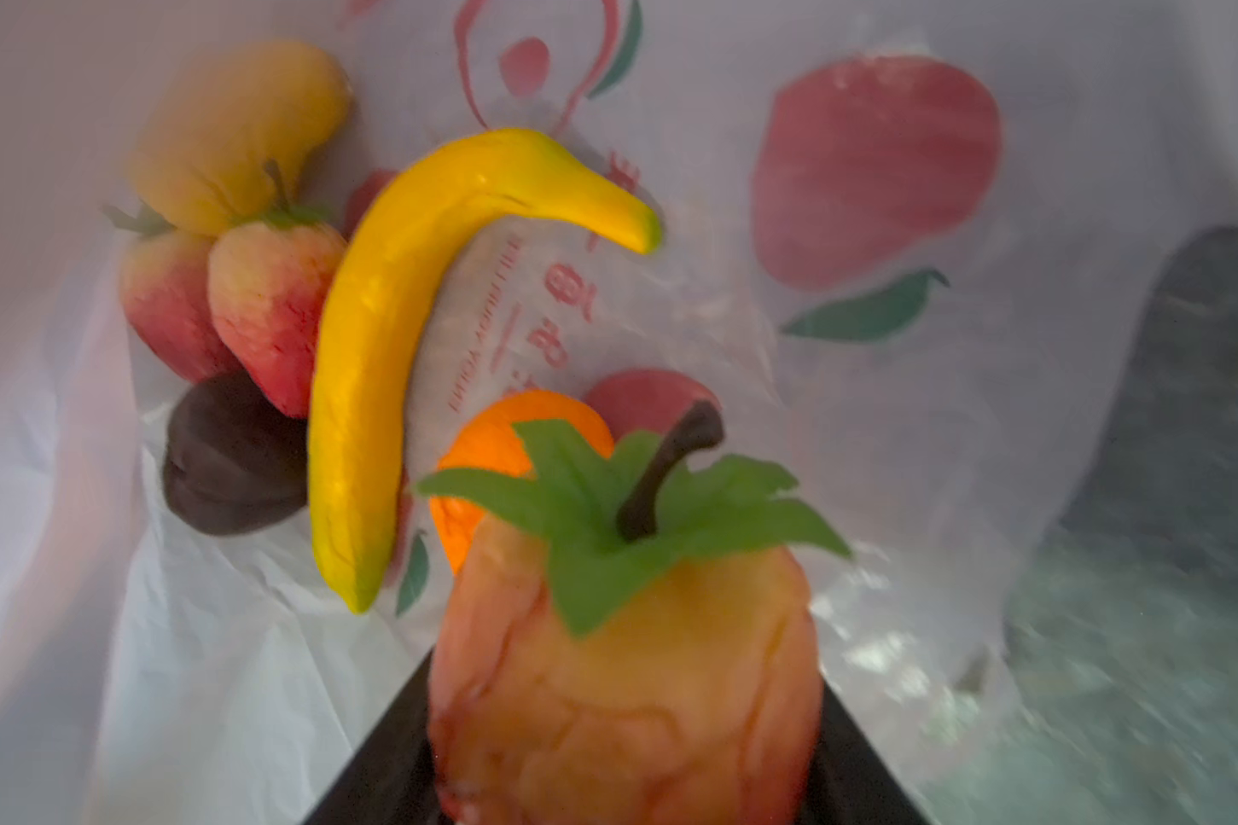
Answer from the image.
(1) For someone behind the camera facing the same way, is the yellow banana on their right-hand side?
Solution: No.
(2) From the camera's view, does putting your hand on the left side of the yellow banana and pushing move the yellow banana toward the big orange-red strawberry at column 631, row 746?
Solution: Yes.
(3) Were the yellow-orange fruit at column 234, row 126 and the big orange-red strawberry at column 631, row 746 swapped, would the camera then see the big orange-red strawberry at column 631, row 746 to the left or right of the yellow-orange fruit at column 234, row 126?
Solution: Left.
